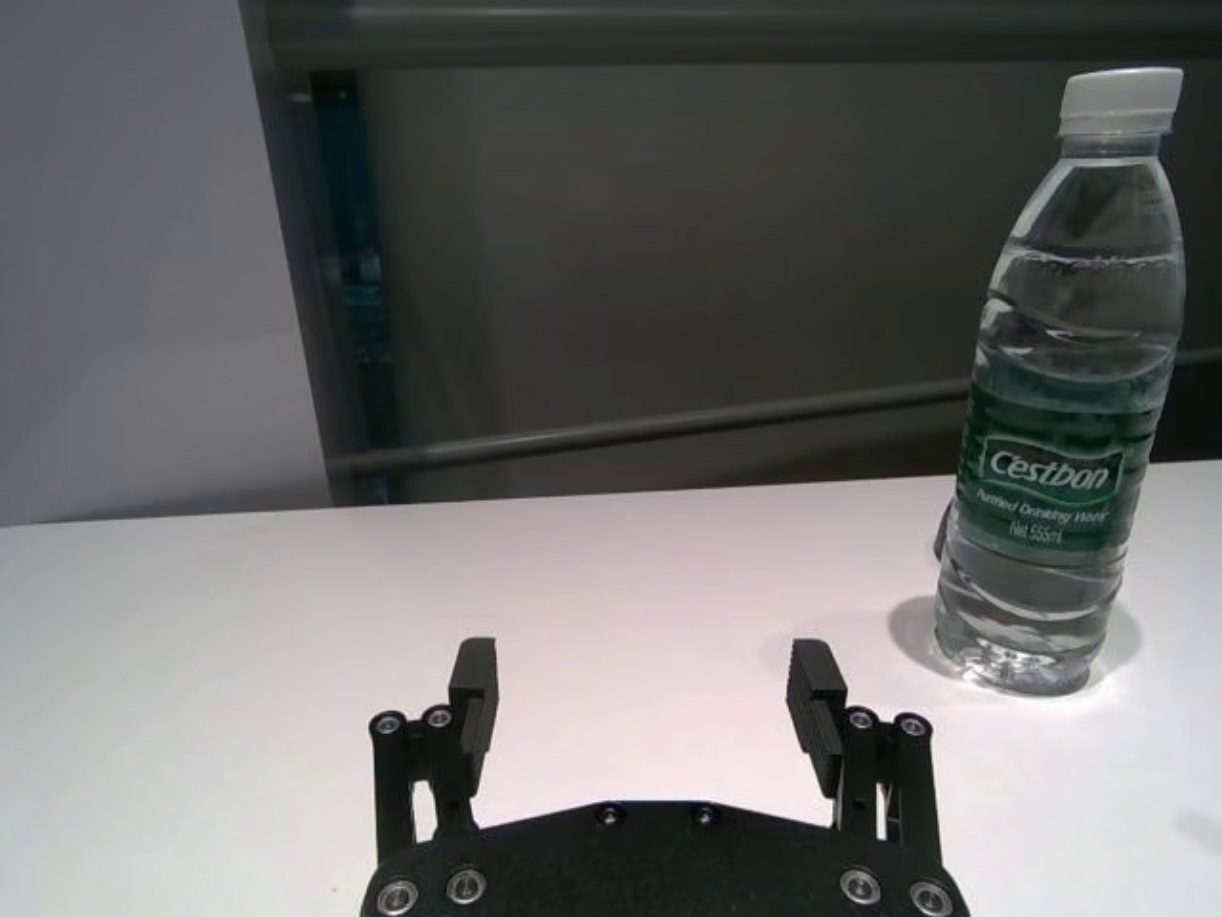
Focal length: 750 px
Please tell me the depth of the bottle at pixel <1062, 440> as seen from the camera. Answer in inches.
9.5 in, roughly.
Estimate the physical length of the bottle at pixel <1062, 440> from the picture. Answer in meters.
It measures roughly 0.211 m.
